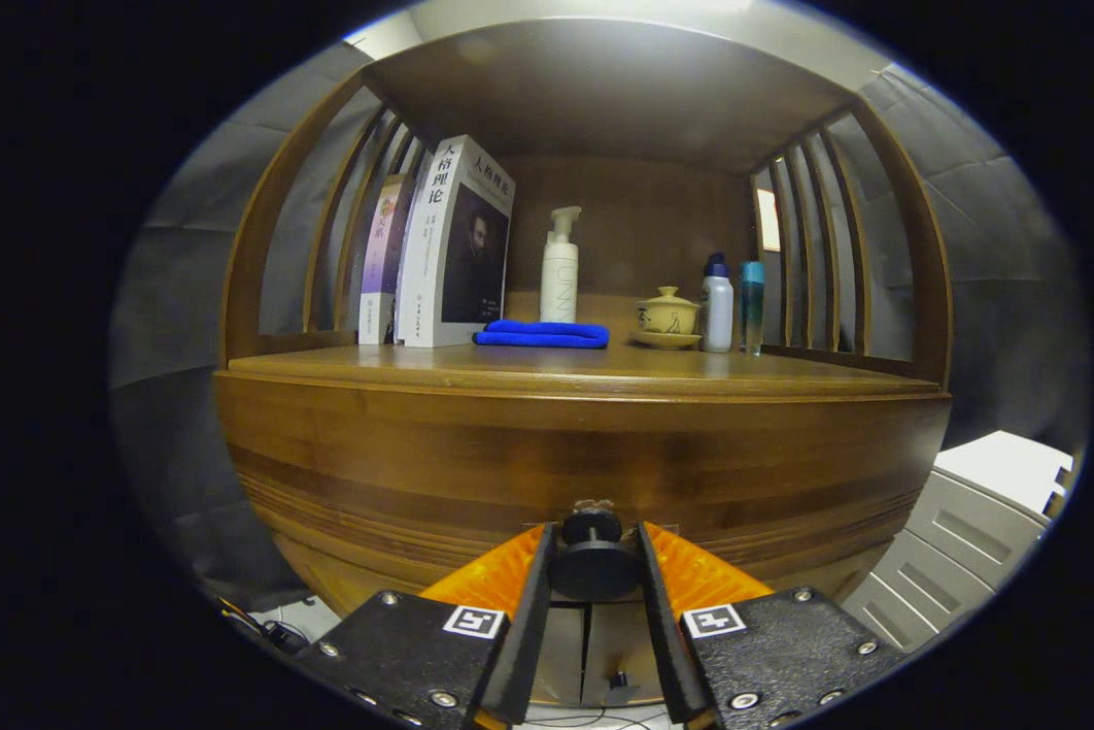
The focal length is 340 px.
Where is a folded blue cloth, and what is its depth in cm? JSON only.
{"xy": [542, 334], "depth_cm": 33.9}
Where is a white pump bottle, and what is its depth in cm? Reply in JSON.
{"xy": [559, 266], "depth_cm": 36.8}
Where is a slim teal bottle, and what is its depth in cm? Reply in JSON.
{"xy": [752, 292], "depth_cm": 39.6}
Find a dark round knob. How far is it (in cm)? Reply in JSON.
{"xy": [592, 552], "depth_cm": 11.2}
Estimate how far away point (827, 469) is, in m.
0.154
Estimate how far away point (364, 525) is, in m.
0.148
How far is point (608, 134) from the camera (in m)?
0.361
